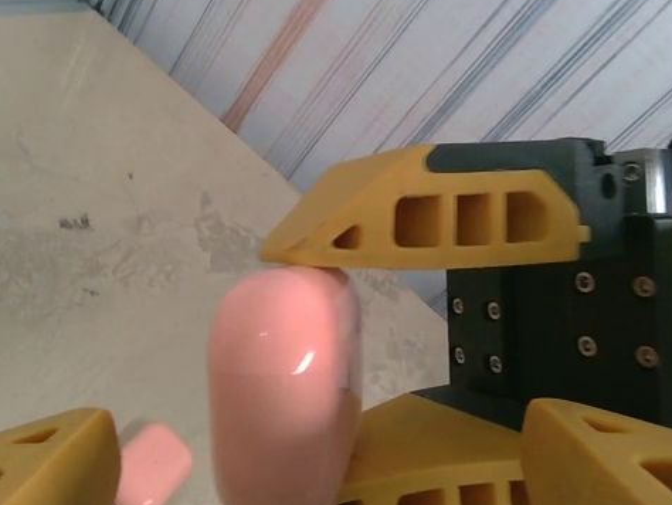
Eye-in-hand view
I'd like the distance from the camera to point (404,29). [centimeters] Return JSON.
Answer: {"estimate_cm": 69.6}
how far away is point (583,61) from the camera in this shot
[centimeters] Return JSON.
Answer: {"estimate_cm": 65.6}
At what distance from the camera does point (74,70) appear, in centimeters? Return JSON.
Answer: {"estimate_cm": 61.6}
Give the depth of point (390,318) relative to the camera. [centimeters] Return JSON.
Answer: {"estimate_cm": 68.6}
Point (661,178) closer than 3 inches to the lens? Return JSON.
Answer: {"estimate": false}
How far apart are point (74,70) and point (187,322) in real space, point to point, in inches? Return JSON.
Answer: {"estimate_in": 13.8}
